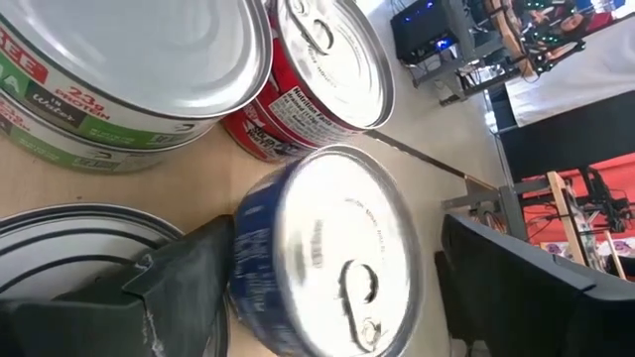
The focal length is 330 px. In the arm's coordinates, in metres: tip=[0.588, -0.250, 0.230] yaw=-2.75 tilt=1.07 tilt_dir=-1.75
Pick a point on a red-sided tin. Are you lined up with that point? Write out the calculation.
Red-sided tin: at (317, 68)
Spot straight below the gripper: (329, 236)
Offset right in the image ≈ -0.003 m
Offset up in the image ≈ 0.080 m
Image right, in the arm's axes = (cos(yaw), sin(yaw)) = (cos(-2.75), sin(-2.75)) = (-0.924, -0.382)
Image up, in the arm's axes = (-sin(yaw), cos(yaw)) = (0.382, -0.924)
Move = offset right × image right + offset up × image up = -0.003 × (-0.924, -0.382) + 0.080 × (0.382, -0.924) = (0.033, -0.073) m
Target = tip + move = (0.588, -0.250) + (0.033, -0.073) = (0.621, -0.323) m
Distance to move = √(0.033² + (-0.073)²) = 0.080 m
Lined up (within 0.02 m)? 0.080 ≥ 0.02, so no
